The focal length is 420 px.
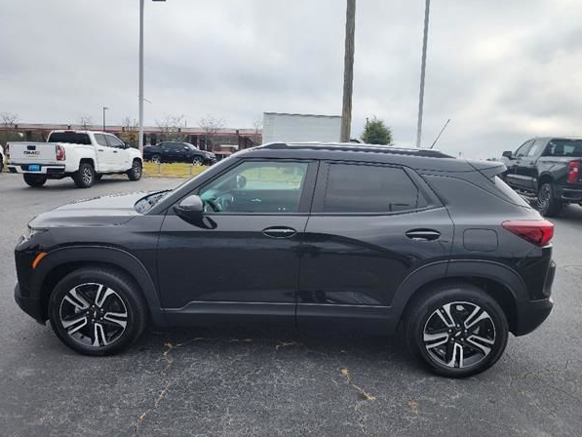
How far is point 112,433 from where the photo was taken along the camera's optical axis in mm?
2373

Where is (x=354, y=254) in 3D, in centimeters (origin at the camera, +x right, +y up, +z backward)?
(45, -25, -297)

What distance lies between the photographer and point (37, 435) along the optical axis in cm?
233

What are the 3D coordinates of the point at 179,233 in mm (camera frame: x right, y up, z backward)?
(-815, -110, -3033)

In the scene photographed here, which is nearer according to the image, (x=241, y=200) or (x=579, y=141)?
(x=241, y=200)

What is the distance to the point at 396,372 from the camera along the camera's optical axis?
3113mm

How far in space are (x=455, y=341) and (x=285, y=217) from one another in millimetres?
1523

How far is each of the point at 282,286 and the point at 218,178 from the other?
3.10ft

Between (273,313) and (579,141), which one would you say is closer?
(273,313)

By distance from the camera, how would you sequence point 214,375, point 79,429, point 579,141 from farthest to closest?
point 579,141, point 214,375, point 79,429

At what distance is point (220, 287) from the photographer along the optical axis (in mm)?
3068

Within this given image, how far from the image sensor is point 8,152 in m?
13.0

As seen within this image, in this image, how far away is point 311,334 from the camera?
3.67 m

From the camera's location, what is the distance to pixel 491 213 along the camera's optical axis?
118 inches

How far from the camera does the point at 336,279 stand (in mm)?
3006

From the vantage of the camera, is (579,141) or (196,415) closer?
(196,415)

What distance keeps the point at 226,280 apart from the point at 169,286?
0.44 metres

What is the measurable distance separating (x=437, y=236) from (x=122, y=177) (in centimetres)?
1883

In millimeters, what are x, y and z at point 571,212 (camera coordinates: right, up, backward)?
(7991, 183, -11944)

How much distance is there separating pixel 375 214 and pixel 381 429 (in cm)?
139

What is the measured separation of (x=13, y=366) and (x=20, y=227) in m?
5.55

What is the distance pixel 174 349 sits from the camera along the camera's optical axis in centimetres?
332

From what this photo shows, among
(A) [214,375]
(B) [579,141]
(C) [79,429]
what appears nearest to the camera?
(C) [79,429]
